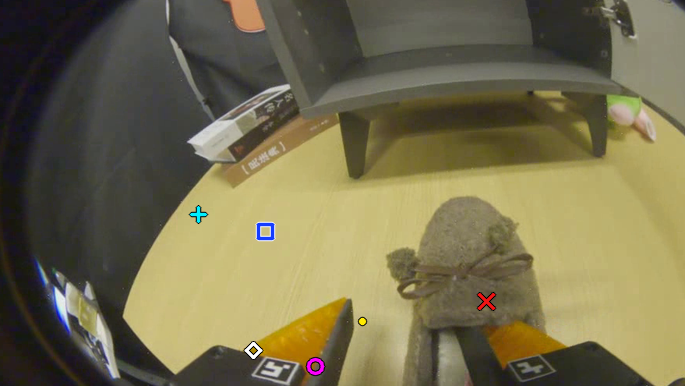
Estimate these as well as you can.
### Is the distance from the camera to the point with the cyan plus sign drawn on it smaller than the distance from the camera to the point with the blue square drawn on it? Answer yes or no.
no

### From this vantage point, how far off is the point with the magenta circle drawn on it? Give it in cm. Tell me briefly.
Roughly 7.4 cm.

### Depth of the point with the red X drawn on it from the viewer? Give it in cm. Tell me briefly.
Roughly 9.7 cm from the viewpoint.

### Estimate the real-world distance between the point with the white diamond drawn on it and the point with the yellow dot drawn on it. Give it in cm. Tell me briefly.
11.9 cm

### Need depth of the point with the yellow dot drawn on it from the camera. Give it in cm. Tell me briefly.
Maybe 18.0 cm.

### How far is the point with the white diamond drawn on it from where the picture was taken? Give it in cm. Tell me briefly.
Approximately 8.3 cm.

